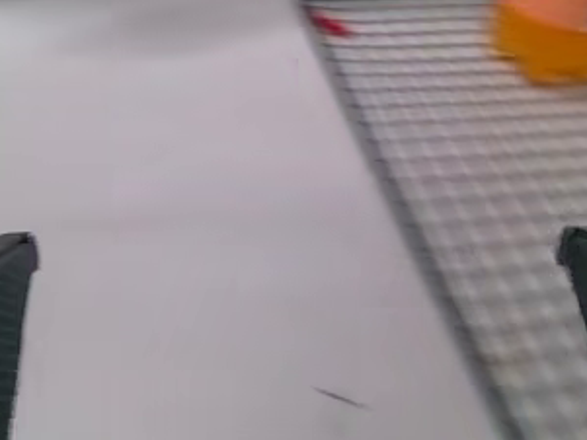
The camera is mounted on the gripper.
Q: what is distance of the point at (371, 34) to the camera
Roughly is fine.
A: roughly 16 in
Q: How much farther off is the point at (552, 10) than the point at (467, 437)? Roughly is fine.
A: roughly 5 in
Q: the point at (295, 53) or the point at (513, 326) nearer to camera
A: the point at (513, 326)
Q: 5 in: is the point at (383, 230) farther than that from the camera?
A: yes
